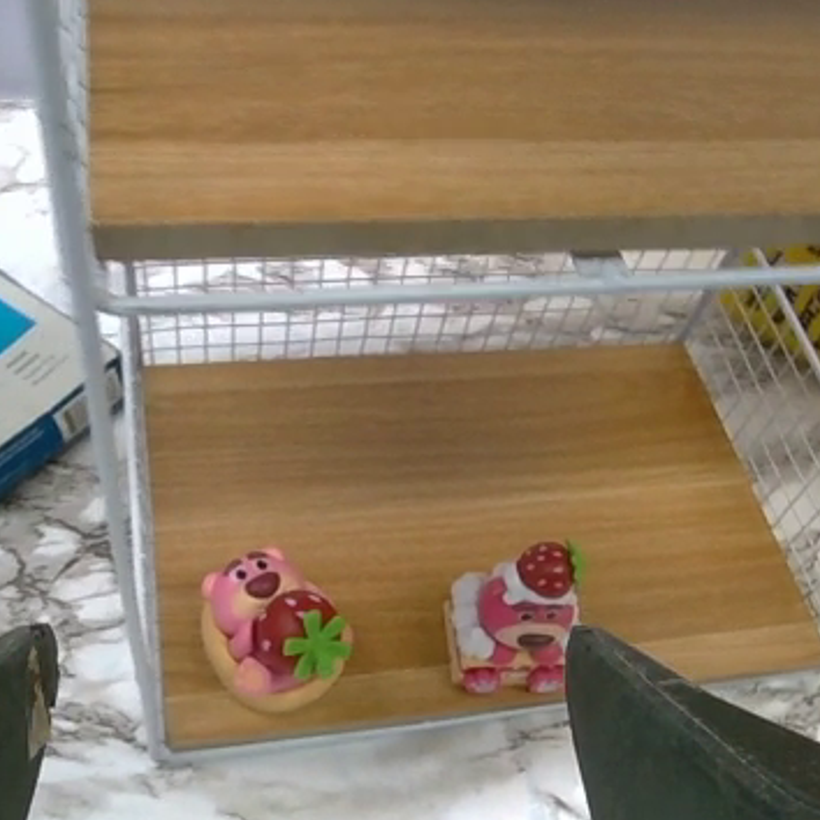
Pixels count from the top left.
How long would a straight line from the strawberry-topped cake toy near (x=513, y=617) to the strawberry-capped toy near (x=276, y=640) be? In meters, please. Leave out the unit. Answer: 0.09
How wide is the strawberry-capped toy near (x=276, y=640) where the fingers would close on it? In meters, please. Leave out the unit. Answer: 0.06
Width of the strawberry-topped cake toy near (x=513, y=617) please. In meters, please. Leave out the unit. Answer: 0.05
